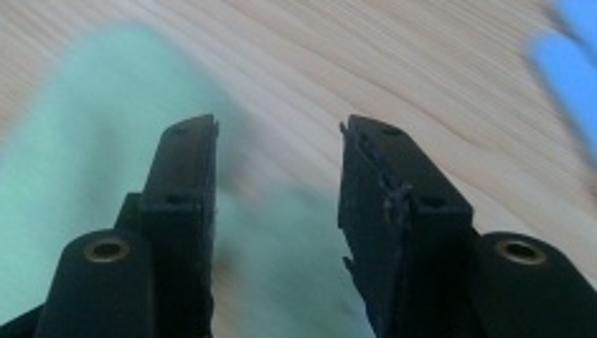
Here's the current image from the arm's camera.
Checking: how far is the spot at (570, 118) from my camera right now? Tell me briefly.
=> Somewhere near 21.3 centimetres.
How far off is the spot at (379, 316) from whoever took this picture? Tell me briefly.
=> 8.6 centimetres from the camera.
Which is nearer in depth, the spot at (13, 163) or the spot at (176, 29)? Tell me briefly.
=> The spot at (13, 163) is nearer the lens.
